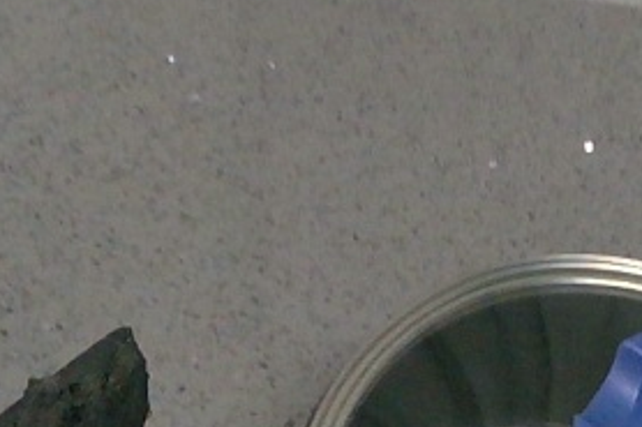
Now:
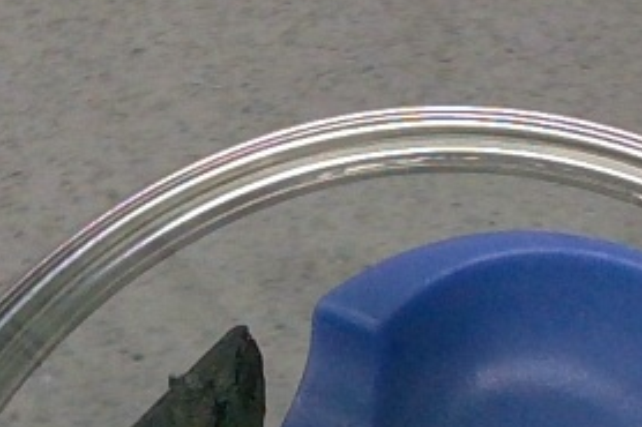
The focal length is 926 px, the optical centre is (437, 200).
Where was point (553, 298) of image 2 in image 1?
moved
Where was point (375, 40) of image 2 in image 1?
out of view
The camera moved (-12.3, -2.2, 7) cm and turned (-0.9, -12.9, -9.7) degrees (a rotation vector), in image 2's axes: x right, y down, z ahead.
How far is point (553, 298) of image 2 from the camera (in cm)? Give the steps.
Match in image 1: it moved, so can't triangulate
Estimated depth ≈ 9.1 cm
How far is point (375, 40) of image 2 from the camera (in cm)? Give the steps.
Match in image 1: out of view, so can't triangulate
Estimated depth ≈ 35.7 cm
